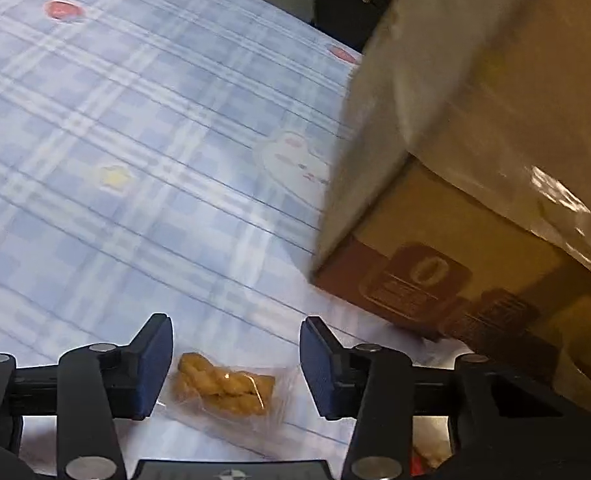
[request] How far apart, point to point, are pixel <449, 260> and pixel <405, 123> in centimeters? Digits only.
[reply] 6.2
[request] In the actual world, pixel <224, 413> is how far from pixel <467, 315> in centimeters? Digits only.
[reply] 12.4
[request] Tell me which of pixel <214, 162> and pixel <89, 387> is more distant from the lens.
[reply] pixel <214, 162>
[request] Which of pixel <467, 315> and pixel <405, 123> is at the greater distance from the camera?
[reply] pixel <467, 315>
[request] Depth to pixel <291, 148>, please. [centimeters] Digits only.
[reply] 29.8
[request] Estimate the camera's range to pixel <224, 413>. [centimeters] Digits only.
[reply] 18.0
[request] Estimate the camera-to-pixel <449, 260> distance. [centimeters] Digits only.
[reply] 20.4
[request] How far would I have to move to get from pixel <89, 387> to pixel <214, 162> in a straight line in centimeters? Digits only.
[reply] 19.4
